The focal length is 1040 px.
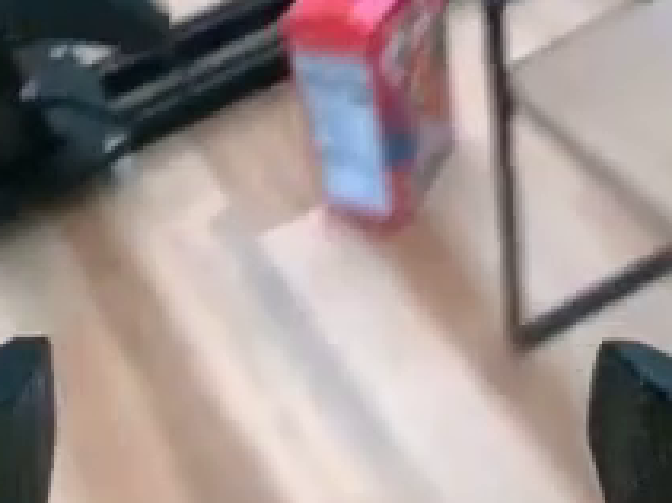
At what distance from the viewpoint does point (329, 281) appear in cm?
50.5

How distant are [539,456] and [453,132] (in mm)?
192

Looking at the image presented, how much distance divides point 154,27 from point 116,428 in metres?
0.296

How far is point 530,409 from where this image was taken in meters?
0.440

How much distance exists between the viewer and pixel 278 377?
0.471 m

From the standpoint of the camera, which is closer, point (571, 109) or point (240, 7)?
point (571, 109)

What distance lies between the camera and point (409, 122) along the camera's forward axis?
1.619 feet

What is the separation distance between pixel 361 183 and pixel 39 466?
412 mm

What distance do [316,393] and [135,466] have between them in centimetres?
8.6

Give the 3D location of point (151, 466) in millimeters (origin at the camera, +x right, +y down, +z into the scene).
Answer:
(-82, 94, 450)

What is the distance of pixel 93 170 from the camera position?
56.5cm

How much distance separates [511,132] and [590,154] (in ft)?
0.159

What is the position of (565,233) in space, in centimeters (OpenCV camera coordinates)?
(10.7, -0.9, 50.1)

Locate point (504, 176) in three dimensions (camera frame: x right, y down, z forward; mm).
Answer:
(61, -28, 386)

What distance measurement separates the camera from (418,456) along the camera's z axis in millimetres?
434

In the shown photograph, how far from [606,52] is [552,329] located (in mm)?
151

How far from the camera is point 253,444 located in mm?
450

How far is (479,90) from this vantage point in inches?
22.88

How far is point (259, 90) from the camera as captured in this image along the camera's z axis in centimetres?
61.5
